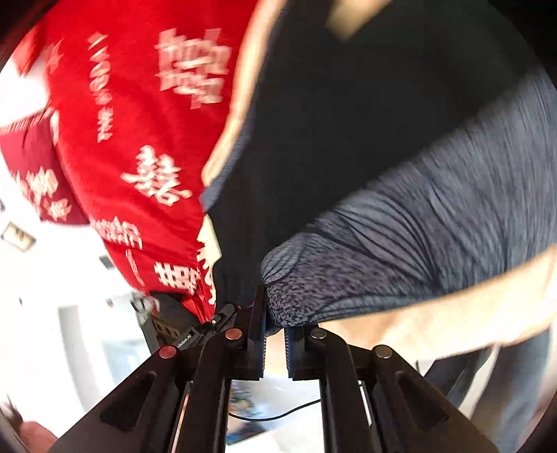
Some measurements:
distance camera the spot at (202, 98) -> 356 millimetres
Say the depth of the spot at (216, 324). -> 319 millimetres
Estimate depth: the spot at (116, 260). -> 988 millimetres
Which has the larger distance to the camera, the spot at (157, 191) or the spot at (248, 63)? -> the spot at (157, 191)
Please tell me the depth of the spot at (158, 106) as seen from the camera. -> 360 millimetres
Please report the distance between the lens and the spot at (223, 235). -> 430 millimetres
Quick check: how far is the spot at (158, 106) from the spot at (157, 191)? -> 267 millimetres
